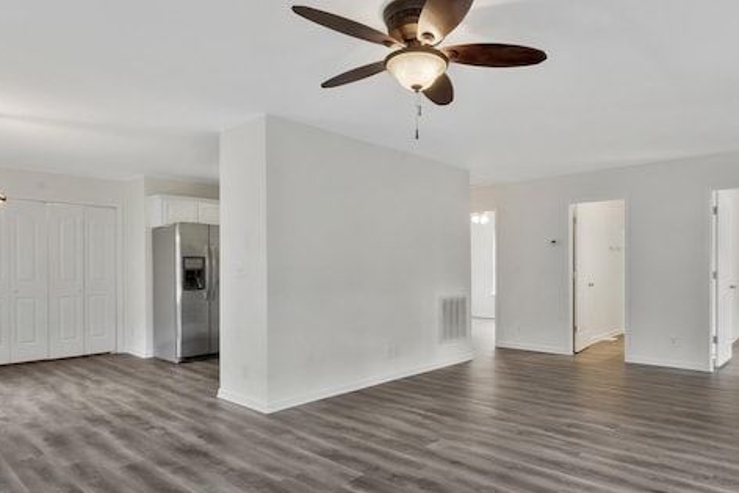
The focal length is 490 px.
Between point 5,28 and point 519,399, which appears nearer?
point 5,28

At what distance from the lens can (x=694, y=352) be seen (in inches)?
209

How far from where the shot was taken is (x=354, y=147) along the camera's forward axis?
16.2ft

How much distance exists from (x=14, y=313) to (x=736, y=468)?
7805mm

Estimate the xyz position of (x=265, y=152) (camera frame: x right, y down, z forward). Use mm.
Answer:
(-850, -780, 4195)

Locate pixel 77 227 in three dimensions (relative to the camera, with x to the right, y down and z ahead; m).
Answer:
(-4.01, -0.25, 7.23)

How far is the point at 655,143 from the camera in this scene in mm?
4798

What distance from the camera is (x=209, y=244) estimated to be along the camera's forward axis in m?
6.95

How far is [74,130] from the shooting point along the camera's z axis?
485 centimetres

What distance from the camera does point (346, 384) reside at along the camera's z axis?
15.6ft

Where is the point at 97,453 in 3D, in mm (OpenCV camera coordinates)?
(-1804, 1391, 3446)

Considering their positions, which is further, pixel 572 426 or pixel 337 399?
pixel 337 399

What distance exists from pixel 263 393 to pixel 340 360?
0.83m

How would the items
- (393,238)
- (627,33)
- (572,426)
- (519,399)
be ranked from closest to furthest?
(627,33)
(572,426)
(519,399)
(393,238)

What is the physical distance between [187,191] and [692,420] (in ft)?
23.0

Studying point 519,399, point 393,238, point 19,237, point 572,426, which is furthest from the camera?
point 19,237

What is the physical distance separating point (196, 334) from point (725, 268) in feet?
22.6

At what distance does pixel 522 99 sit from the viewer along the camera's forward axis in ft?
11.9

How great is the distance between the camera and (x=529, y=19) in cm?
245

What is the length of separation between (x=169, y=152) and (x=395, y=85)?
3.29 metres

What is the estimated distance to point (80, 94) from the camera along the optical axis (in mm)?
3823

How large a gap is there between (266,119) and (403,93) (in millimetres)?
1274

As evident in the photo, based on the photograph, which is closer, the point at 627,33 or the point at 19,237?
the point at 627,33
